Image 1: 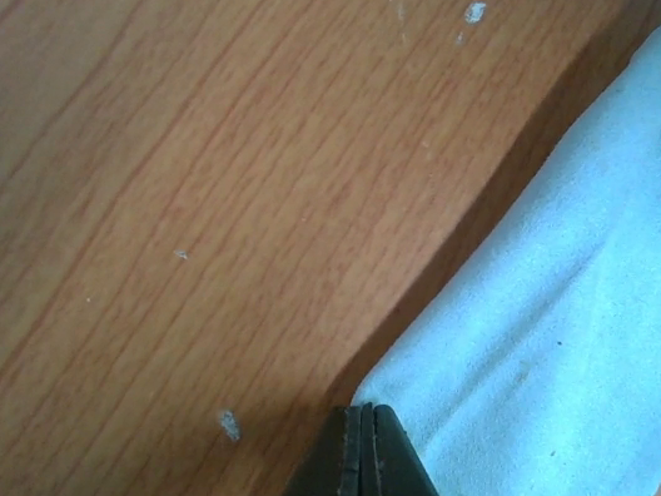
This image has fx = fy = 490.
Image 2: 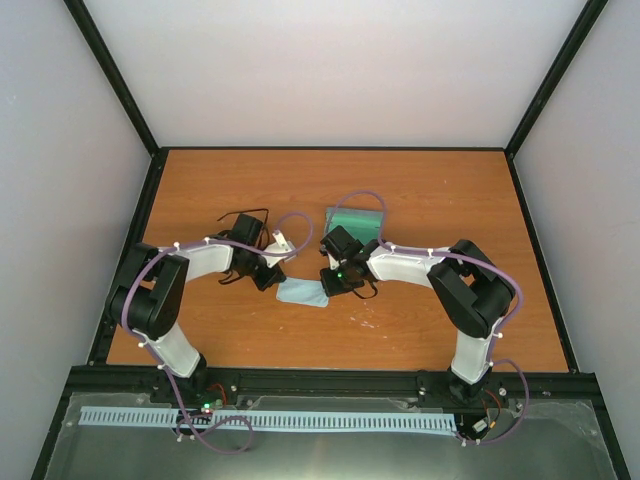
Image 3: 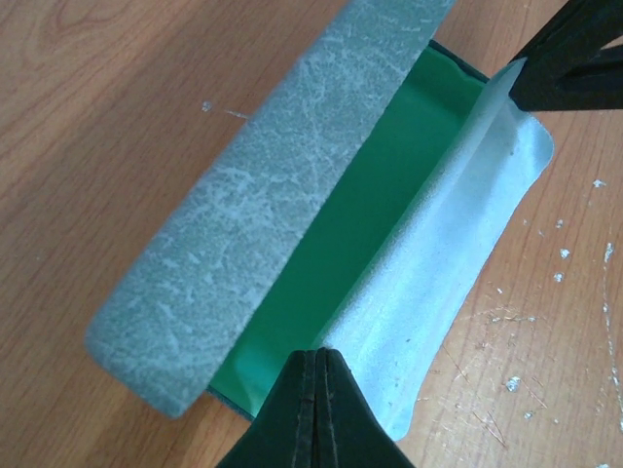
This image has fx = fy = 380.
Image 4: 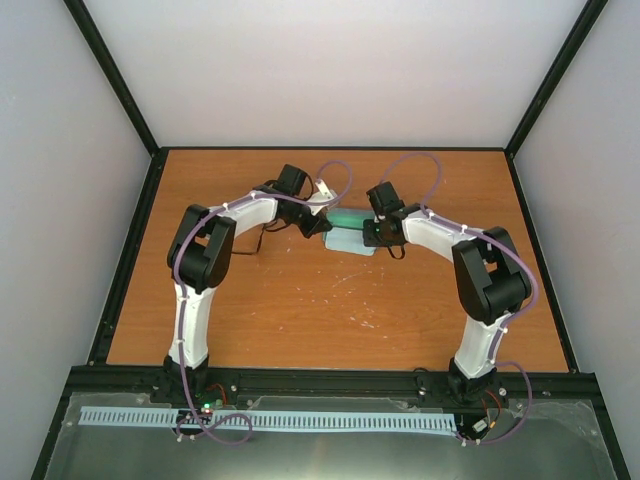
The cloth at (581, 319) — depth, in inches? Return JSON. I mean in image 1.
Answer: {"estimate_in": 3.9}
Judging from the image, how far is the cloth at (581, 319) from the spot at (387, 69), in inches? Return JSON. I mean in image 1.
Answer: {"estimate_in": 2.7}
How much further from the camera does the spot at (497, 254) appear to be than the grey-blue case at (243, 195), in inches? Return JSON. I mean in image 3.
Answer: {"estimate_in": 4.1}
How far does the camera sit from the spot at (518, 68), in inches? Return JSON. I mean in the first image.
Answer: {"estimate_in": 4.4}
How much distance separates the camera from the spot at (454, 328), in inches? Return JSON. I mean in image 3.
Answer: {"estimate_in": 5.8}
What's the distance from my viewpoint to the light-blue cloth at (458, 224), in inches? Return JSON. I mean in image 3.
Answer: {"estimate_in": 5.2}
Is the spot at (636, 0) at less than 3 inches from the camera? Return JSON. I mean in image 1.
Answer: {"estimate": false}
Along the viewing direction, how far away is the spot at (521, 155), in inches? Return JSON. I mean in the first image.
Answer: {"estimate_in": 4.3}
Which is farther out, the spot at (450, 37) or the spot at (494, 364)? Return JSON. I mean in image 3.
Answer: {"estimate": "spot at (450, 37)"}
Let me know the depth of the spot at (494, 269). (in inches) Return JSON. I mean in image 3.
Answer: {"estimate_in": 6.2}
